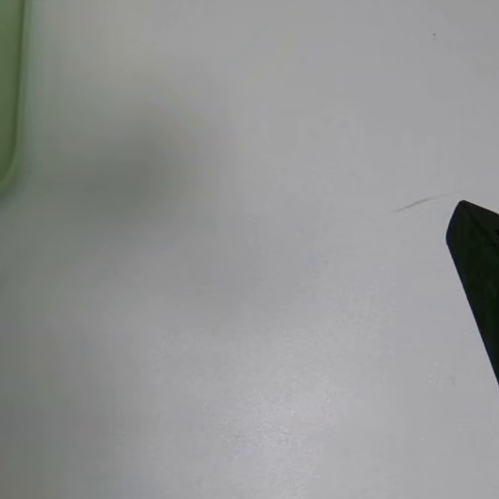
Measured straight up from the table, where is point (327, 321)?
Its height is 0.0 centimetres.
